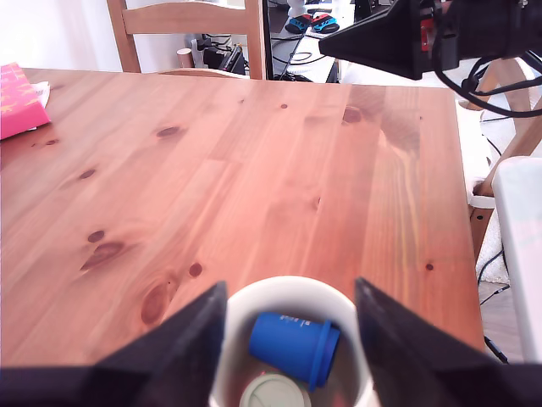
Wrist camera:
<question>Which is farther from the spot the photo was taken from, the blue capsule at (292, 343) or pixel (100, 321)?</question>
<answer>pixel (100, 321)</answer>
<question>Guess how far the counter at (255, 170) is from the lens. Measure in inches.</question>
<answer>16.2</answer>
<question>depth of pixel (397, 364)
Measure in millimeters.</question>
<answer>90</answer>
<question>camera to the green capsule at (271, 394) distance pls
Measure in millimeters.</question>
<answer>192</answer>
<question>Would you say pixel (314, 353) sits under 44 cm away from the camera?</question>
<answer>Yep</answer>
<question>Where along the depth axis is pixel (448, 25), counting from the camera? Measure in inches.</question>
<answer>9.2</answer>
